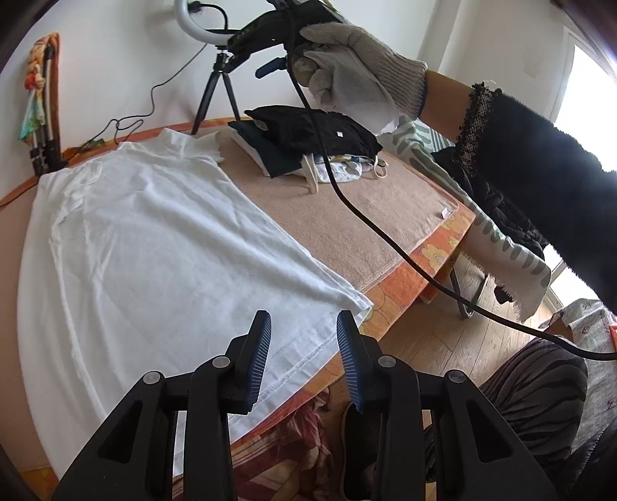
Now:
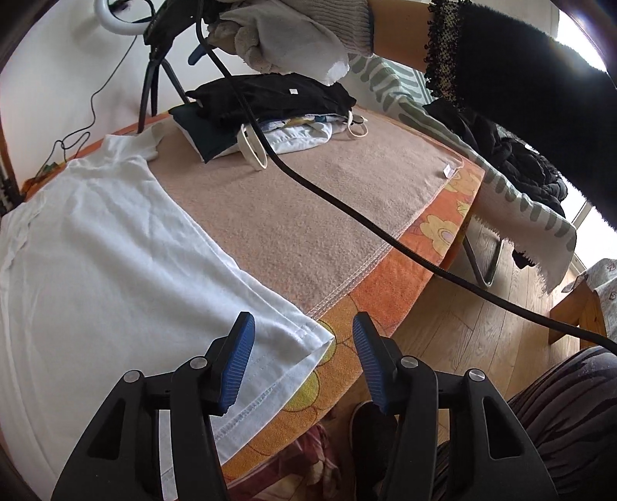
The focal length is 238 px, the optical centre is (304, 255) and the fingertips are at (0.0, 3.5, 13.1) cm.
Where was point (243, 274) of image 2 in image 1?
[317, 261]
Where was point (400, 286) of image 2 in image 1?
[409, 284]
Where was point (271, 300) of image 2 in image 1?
[336, 278]
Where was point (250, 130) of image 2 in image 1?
[311, 160]
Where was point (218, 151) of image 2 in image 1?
[283, 171]
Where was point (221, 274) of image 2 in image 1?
[303, 259]
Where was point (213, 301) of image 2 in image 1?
[300, 274]
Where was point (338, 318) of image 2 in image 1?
[374, 295]
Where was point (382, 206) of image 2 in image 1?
[397, 233]
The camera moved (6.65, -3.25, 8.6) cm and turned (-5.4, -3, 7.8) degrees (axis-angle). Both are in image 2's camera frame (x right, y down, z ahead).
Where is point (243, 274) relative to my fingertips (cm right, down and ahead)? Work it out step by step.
Same point in image 1: (317, 261)
Lens distortion: small
Without the rotation = (317, 261) rotated by (5.4, 3, -7.8) degrees = (329, 236)
Parallax in x = 329 - 243 = 86 px
Pixels from centre = 329 - 304 = 25 px
Depth = (focal length · move right - pixels from centre · move ahead) / parallax = (238 · 6.65 - 25 · 8.6) / 86 = (1582.7 - 215) / 86 = 1367.7 / 86 = 15.9 cm
Right of the camera ≈ -4.2 cm
Down from the camera ≈ 1.3 cm
Offset = (right, down, depth) - fingertips = (-4.2, 1.3, 15.9) - (0.0, 3.5, 13.1) = (-4.2, -2.2, 2.8) cm
Between the fingers? no
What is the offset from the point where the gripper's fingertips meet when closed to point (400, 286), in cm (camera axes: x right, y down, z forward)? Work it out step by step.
Same point in image 1: (409, 284)
Lens distortion: small
Without the rotation = (409, 284) rotated by (5.4, 3, -7.8) degrees = (425, 246)
Parallax in y = 246 - 286 = -40 px
Pixels from centre = 246 - 255 = -9 px
Depth = (focal length · move down - pixels from centre · move ahead) / parallax = (238 · (-3.25) - (-9) · 8.6) / (-40) = (-773.5 - (-77.4)) / (-40) = -696.1 / (-40) = 17.4 cm
Right of the camera ≈ 7.6 cm
Down from the camera ≈ 2.4 cm
Offset = (right, down, depth) - fingertips = (7.6, 2.4, 17.4) - (0.0, 3.5, 13.1) = (7.6, -1.1, 4.3) cm
Between the fingers? no
